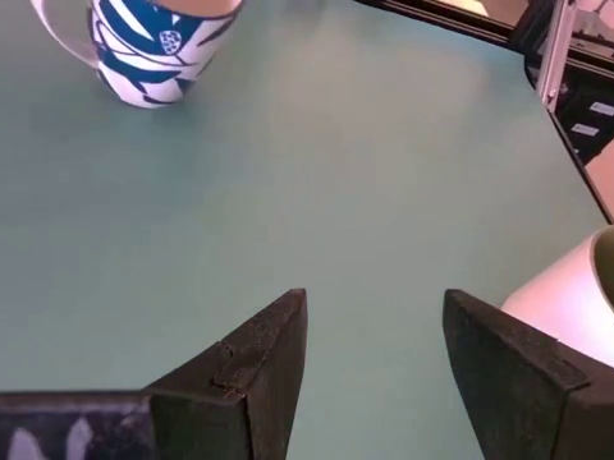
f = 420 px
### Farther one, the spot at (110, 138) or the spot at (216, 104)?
The spot at (216, 104) sits farther back.

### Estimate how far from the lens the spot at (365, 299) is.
Close to 26.0 cm.

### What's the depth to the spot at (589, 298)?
About 19.3 cm.

